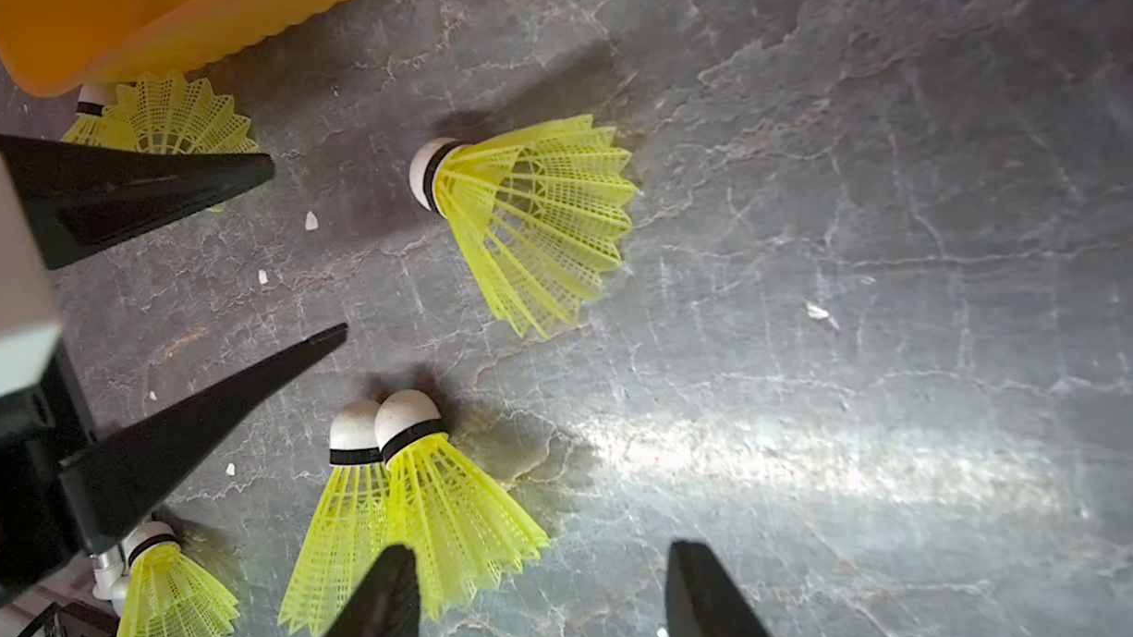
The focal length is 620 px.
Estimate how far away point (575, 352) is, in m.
0.23
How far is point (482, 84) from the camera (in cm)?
23.4
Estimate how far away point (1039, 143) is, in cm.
15.3
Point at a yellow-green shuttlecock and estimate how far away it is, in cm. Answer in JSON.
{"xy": [529, 192], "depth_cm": 22.4}
